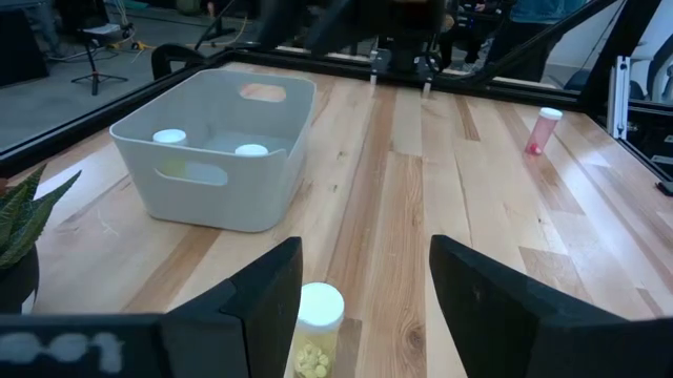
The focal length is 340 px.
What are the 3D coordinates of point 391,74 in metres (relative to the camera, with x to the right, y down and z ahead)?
(0.106, -0.241, 0.688)

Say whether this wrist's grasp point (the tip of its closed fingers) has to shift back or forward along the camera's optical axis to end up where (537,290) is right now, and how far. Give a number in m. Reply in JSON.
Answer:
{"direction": "back", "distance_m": 0.041}

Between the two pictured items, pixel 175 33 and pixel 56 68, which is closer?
pixel 56 68

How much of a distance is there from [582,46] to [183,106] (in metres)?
4.21

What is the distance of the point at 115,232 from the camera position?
290 millimetres

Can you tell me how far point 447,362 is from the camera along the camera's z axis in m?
0.23

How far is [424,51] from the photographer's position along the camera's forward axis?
0.67 metres

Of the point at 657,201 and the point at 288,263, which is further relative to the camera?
the point at 657,201

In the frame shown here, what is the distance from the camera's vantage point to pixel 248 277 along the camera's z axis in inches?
2.99

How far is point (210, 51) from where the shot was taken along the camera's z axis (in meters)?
0.70

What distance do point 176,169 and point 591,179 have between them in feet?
1.64

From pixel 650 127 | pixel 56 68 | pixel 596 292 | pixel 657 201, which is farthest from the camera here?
pixel 56 68

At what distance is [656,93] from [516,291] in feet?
9.81

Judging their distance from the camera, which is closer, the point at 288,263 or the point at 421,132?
the point at 288,263

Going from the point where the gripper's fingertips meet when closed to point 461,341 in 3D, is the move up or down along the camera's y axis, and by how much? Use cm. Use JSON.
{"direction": "down", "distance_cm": 1.9}

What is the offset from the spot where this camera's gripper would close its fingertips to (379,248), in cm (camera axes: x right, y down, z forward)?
(2.6, 3.1, 19.6)

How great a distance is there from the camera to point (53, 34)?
3182 millimetres

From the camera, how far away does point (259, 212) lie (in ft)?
0.95

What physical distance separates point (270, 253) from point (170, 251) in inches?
8.83

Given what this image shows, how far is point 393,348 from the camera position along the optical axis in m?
0.23

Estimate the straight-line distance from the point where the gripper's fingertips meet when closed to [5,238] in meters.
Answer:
0.17

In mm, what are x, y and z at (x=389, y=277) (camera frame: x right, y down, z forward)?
(41, 70, 280)

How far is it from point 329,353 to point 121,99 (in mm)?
481

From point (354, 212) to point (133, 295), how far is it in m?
0.20

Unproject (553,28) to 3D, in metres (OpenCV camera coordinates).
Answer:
(0.388, -0.297, 0.609)

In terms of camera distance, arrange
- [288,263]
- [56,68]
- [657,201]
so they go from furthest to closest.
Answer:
[56,68], [657,201], [288,263]

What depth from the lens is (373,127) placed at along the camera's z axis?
516 millimetres
